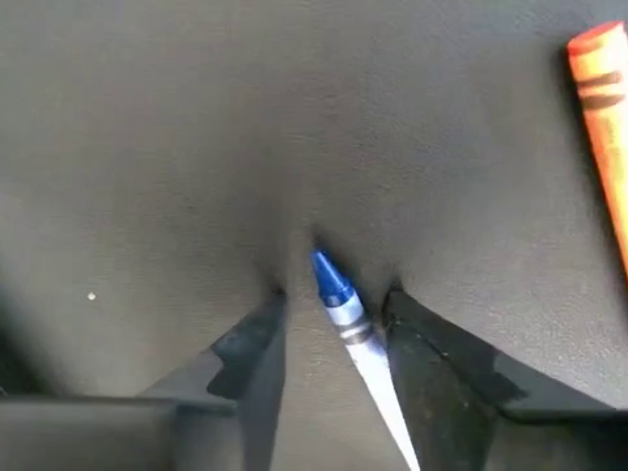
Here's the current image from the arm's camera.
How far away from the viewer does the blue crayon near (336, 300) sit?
About 103 millimetres.
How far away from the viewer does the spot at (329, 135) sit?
About 91 millimetres.
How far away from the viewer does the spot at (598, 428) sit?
About 41 millimetres.
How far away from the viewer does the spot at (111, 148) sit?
About 92 millimetres.
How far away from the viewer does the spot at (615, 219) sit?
About 98 millimetres.
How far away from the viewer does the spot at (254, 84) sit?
About 87 millimetres.
